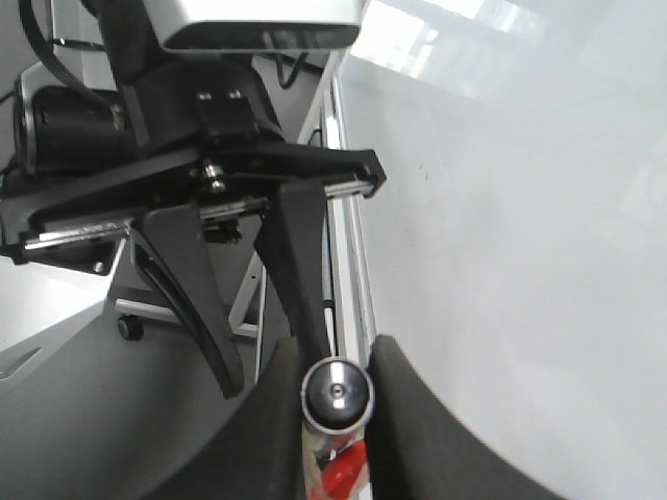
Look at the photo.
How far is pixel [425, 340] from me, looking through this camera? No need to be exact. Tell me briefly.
About 15 inches.
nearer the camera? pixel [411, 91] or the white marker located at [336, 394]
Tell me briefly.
That would be the white marker located at [336, 394].
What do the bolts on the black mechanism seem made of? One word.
Metal
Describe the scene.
Dark gripper fingers at the bottom are around a slim marker-like object with a dark end and some red on its body. A black jointed mechanism with metal bolts fills the upper left. A large, pale, smooth surface takes up the right side, with a grey area on the left.
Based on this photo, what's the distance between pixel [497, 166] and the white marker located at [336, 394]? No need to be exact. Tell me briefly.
Estimated: 11 inches.
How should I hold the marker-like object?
Grip it gently but firmly around its sides, keeping the end clear.
